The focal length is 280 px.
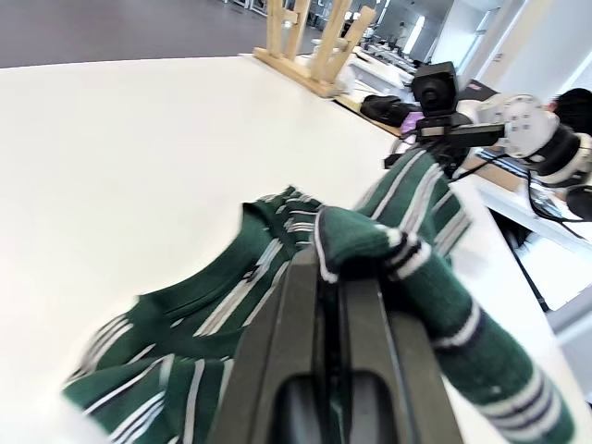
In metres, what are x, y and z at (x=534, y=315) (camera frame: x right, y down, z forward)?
(0.308, 0.106, 0.379)

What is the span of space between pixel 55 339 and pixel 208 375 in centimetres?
9.4

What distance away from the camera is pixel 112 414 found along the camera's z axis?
0.145 m

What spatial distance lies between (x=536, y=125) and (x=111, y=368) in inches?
20.00

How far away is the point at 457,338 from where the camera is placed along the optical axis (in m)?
0.065

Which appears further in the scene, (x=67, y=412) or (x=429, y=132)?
(x=429, y=132)

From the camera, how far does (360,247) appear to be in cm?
6.8

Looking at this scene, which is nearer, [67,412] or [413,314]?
[413,314]

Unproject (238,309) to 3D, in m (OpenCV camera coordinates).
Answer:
(-0.054, 0.056, 0.219)

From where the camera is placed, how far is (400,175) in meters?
0.137

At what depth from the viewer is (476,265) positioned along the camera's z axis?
1.336 ft

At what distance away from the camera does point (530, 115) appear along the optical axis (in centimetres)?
36.1

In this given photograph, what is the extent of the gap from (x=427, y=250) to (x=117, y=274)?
0.228m

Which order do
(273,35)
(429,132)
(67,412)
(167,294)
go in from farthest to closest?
(273,35) > (429,132) > (167,294) > (67,412)

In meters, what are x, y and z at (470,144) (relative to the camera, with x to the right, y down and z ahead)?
(0.191, -0.109, 0.328)

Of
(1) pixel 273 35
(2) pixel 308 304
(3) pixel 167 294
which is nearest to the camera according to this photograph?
(2) pixel 308 304

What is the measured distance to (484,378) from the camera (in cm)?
6.7

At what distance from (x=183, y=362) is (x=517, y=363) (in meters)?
0.170

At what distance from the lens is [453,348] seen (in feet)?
0.214

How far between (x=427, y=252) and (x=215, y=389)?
0.156 metres

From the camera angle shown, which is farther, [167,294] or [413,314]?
[167,294]

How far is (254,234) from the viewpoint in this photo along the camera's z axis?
0.274 m

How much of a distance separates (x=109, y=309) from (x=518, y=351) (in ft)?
0.739
